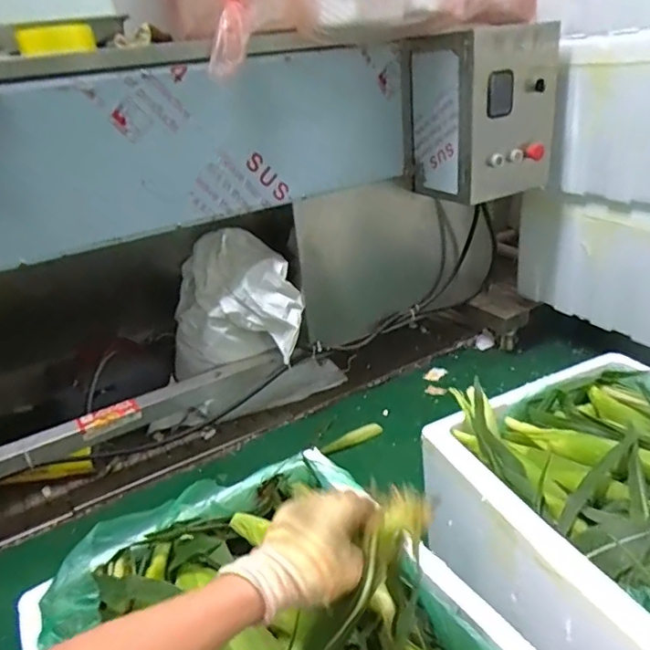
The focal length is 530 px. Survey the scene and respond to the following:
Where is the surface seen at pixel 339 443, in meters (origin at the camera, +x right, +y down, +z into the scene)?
(0.034, 0.285, 1.286)

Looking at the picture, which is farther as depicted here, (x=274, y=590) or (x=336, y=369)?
(x=336, y=369)

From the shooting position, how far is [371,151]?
127.3 centimetres

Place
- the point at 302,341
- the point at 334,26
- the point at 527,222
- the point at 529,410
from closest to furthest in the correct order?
the point at 529,410
the point at 334,26
the point at 302,341
the point at 527,222

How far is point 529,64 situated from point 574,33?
0.205 metres

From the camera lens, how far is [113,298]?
49.15 inches

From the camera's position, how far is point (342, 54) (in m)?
1.153

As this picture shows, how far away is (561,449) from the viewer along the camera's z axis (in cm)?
81.4

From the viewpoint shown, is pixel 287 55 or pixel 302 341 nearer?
pixel 287 55

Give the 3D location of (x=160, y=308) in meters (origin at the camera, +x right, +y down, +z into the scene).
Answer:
(-0.425, -0.044, 1.375)

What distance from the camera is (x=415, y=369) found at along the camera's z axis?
1.584m

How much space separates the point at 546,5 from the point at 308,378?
1.096 m

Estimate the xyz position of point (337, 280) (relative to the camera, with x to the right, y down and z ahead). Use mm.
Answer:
(31, -112, 1349)

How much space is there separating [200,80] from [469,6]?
0.650 m

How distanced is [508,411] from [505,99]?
0.679 metres

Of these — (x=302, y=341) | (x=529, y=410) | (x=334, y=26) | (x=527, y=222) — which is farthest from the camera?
(x=527, y=222)

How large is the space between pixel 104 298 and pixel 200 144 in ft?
1.399

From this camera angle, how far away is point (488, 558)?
789 millimetres

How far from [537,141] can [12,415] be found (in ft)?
4.625

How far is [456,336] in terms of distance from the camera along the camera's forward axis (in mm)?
1701

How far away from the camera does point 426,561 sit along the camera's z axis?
2.023 ft

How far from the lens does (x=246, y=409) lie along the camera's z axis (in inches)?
52.73
